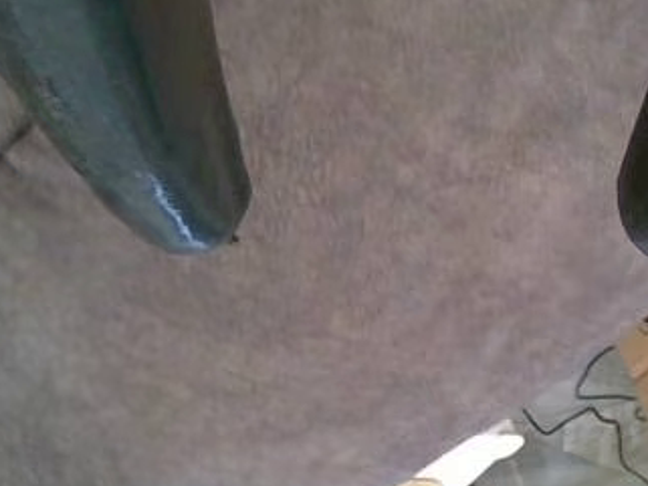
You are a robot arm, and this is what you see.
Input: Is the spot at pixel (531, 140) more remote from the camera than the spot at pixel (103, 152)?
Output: yep
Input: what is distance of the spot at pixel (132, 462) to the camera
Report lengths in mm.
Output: Its depth is about 393 millimeters.
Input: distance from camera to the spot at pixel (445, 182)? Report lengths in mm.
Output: I'd say 293 millimeters.
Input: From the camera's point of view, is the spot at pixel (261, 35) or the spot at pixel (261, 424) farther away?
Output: The spot at pixel (261, 424) is the more distant one.
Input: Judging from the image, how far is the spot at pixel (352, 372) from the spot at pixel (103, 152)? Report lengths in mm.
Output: approx 282 millimeters
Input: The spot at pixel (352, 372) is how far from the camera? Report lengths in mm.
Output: Estimated at 347 millimeters.
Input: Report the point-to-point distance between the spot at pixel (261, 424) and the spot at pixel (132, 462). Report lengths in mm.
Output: Close to 71 millimeters.
